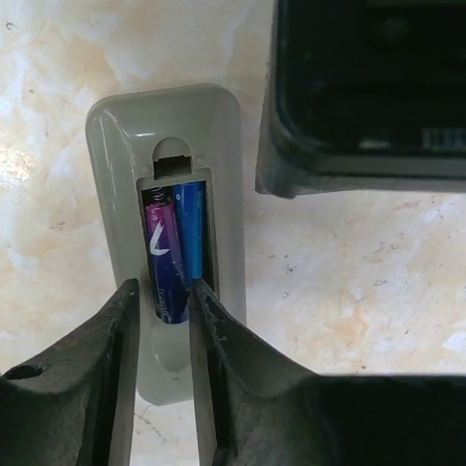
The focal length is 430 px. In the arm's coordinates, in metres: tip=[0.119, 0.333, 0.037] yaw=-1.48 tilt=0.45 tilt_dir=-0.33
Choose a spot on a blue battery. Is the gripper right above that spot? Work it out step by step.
Blue battery: at (189, 192)
Where the gripper would land: (165, 289)
Offset right in the picture ≈ 0.009 m
Offset up in the picture ≈ 0.034 m
Picture right, in the arm's axes = (cos(yaw), sin(yaw)) = (cos(-1.48), sin(-1.48)) = (0.091, -0.996)
Picture up, in the arm's axes = (-sin(yaw), cos(yaw)) = (0.996, 0.091)
Move = offset right × picture right + offset up × picture up = 0.009 × (0.091, -0.996) + 0.034 × (0.996, 0.091) = (0.035, -0.006) m
New position = tip + move = (0.119, 0.333) + (0.035, -0.006) = (0.154, 0.327) m
Length of the move = √(0.035² + (-0.006)²) = 0.036 m
Lined up (within 0.02 m)? 0.036 ≥ 0.02, so no
